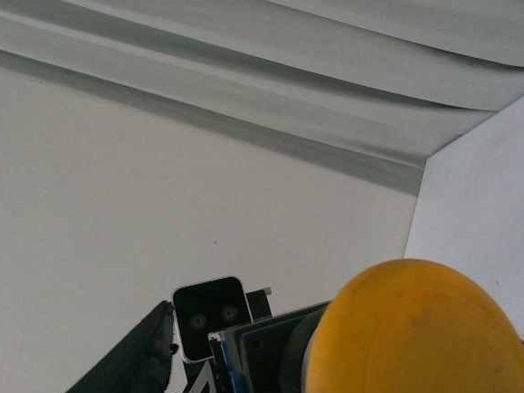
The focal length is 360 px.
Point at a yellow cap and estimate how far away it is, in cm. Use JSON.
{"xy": [417, 353], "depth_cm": 5.8}
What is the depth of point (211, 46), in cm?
55.6
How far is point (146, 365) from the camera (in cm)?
7.8
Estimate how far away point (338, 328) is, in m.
0.06
